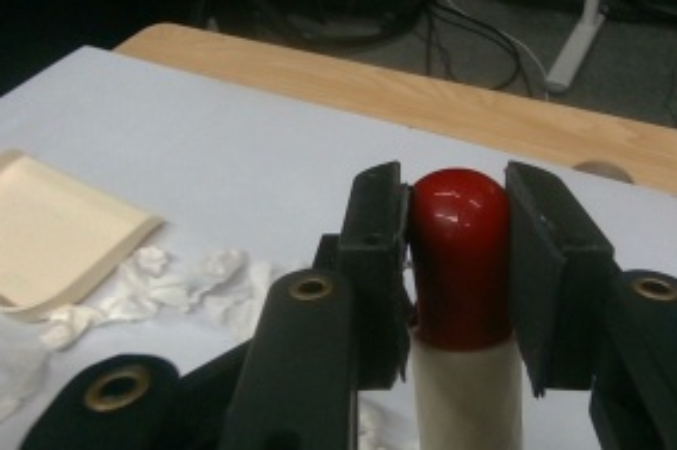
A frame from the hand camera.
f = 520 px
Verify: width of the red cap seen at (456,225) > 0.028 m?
no
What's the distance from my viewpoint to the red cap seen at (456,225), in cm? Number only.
9
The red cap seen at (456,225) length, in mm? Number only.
33
